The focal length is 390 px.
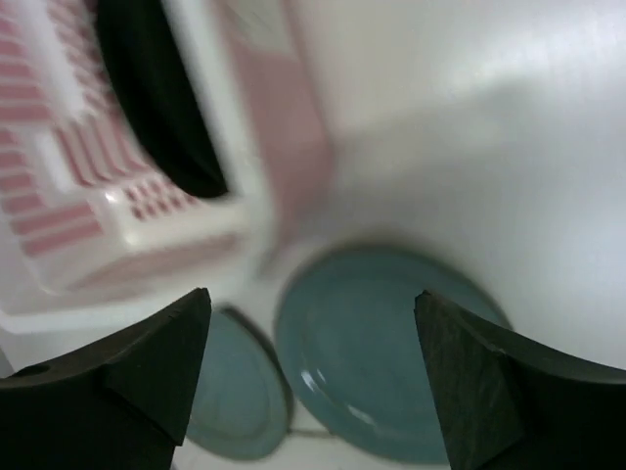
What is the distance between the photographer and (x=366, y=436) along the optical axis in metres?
0.371

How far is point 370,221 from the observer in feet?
1.011

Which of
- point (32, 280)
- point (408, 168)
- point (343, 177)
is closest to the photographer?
point (408, 168)

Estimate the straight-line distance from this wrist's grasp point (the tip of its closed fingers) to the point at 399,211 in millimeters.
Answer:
166

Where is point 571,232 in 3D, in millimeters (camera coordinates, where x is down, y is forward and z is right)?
(-5, 252, 167)

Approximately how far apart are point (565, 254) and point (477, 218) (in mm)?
61

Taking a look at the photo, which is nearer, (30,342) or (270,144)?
(270,144)

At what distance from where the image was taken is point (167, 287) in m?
0.213

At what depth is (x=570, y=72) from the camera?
0.225 meters

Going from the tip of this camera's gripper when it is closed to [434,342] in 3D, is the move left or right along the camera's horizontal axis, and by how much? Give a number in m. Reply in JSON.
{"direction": "right", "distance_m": 0.040}

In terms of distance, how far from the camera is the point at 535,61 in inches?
9.04

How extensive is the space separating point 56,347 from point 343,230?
0.549 meters

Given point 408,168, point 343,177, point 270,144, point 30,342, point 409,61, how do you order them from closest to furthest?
point 270,144 < point 409,61 < point 408,168 < point 343,177 < point 30,342

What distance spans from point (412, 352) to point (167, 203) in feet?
0.889

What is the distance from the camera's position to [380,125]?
0.919 ft

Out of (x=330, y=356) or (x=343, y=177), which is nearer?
(x=343, y=177)

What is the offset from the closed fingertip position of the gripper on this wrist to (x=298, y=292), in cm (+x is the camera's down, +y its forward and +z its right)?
(2.6, 20.0, -1.7)

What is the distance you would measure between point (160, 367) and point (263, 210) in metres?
0.088

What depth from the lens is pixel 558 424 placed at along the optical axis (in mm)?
62

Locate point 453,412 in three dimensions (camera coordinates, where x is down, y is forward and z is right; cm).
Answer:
(4.9, 10.9, 3.8)

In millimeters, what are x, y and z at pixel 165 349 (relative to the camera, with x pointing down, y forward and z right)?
(30, 104, -42)

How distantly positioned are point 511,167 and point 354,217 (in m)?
0.119

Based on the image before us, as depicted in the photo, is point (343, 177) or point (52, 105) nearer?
point (343, 177)

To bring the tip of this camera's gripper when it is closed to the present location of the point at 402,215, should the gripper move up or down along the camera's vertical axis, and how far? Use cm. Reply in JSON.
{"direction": "up", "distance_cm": 4.0}

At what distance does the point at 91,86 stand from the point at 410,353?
0.389m

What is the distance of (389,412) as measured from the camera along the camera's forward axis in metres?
0.355

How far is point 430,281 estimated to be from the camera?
297mm
